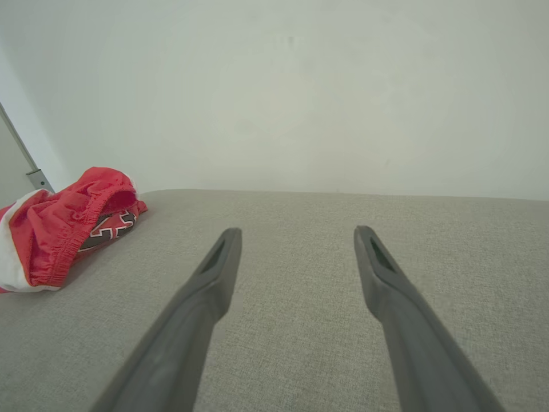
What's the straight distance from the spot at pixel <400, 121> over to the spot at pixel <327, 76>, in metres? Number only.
0.161
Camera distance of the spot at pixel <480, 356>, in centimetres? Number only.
16.7
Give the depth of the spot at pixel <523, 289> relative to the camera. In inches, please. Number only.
7.9
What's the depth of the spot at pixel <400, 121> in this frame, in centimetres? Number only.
50.4
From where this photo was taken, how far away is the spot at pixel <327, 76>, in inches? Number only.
21.1
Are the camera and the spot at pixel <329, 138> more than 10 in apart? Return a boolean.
True
